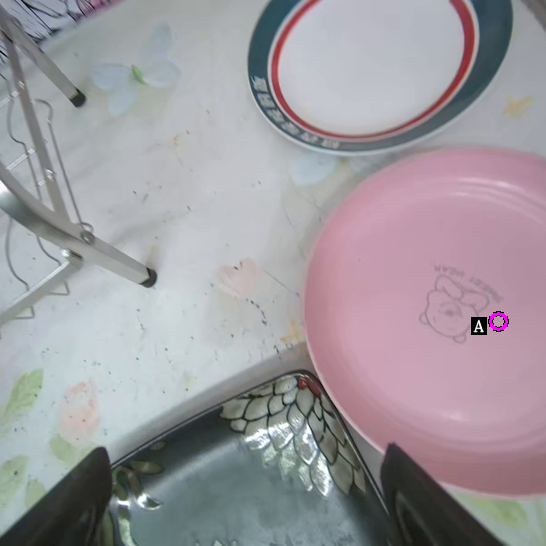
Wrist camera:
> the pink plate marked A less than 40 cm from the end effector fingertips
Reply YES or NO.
YES
